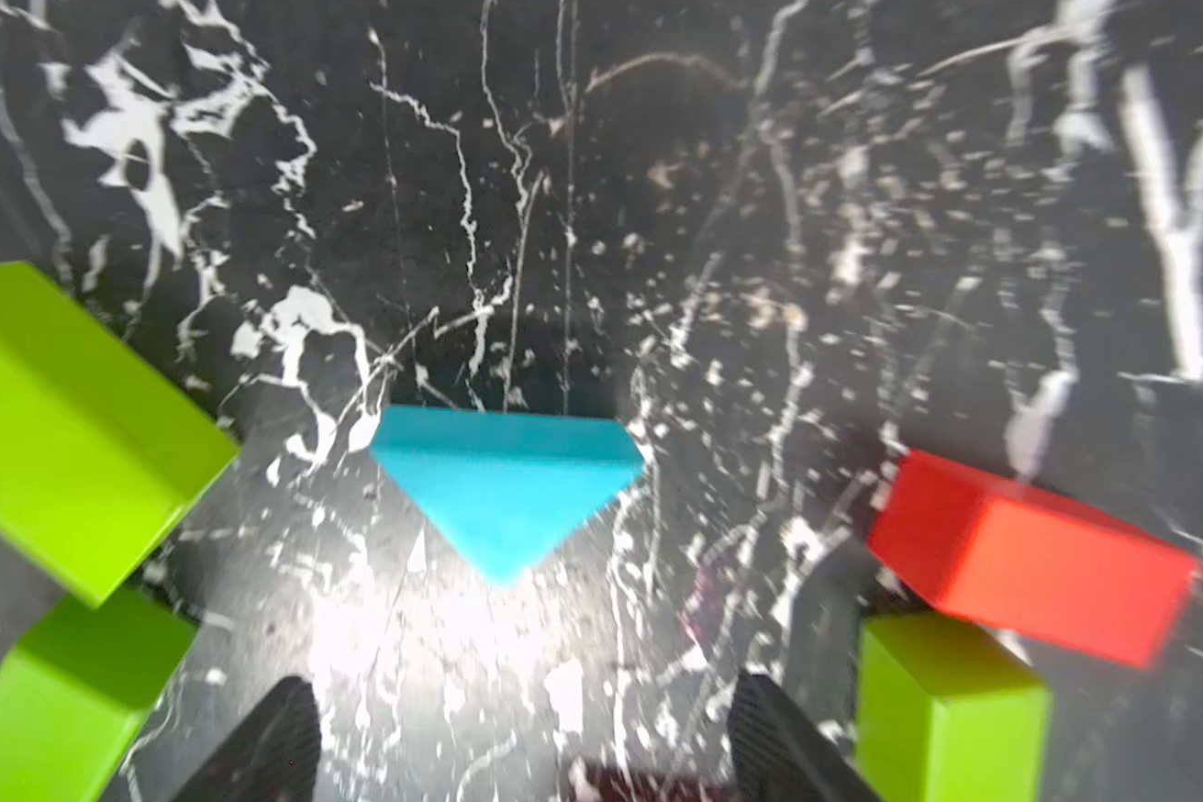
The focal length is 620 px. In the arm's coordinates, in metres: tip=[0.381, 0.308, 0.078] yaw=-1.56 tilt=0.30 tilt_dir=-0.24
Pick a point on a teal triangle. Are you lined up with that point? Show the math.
Teal triangle: pixel (501, 485)
Going straight down, the gripper lands at: (524, 584)
Error right in the picture ~ -0.005 m
Error up in the picture ~ 0.022 m
Picture right, in the arm's axes = (cos(yaw), sin(yaw)) = (cos(-1.56), sin(-1.56)) = (0.011, -1.000)
Picture up, in the arm's axes = (-sin(yaw), cos(yaw)) = (1.000, 0.011)
Move = error right * picture right + error up * picture up = -0.005 * (0.011, -1.000) + 0.022 * (1.000, 0.011) = (0.022, 0.005) m
Target = tip + move = (0.381, 0.308) + (0.022, 0.005) = (0.403, 0.313) m
Length of the move = sqrt(0.022**2 + 0.005**2) = 0.023 m
Lined up (within 0.02 m)? 0.023 >= 0.02, so no
